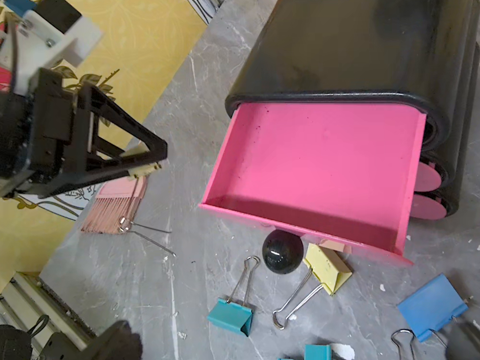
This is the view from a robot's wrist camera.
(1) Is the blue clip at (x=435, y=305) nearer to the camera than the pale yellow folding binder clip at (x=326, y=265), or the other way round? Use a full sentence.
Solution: Comparing the pale yellow folding binder clip at (x=326, y=265) and the blue clip at (x=435, y=305), the smaller distance from the camera belongs to the blue clip.
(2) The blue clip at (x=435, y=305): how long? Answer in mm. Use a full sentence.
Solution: The estimated length of the blue clip at (x=435, y=305) is 50 millimetres.
